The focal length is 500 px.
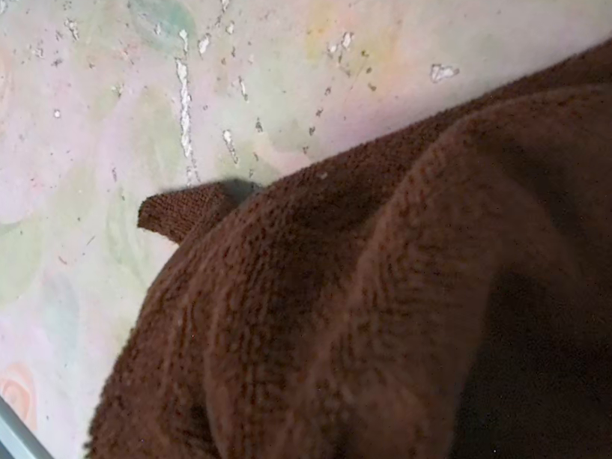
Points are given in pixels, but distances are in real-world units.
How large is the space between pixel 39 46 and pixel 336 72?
0.459 feet

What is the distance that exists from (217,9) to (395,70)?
0.07 metres

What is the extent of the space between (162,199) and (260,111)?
0.05 meters

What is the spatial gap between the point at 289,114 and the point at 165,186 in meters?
0.05

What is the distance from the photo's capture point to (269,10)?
15.8 centimetres

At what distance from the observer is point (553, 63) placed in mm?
127

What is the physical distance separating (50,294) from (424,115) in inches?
6.44

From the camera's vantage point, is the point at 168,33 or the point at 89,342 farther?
the point at 89,342

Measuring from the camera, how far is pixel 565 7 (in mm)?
125

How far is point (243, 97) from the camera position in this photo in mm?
163

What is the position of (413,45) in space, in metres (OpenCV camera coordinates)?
(0.030, -0.049, 0.140)

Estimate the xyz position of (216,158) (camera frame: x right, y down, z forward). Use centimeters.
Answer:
(-3.1, -2.3, 16.8)

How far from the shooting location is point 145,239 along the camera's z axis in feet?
0.60

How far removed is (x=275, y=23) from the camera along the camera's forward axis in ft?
0.52

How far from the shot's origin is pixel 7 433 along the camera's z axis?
0.726 feet

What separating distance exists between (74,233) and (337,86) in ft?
0.40

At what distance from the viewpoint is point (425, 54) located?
13.9 centimetres

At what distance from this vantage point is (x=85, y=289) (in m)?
0.20

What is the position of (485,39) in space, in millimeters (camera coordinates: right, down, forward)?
(46, -47, 133)
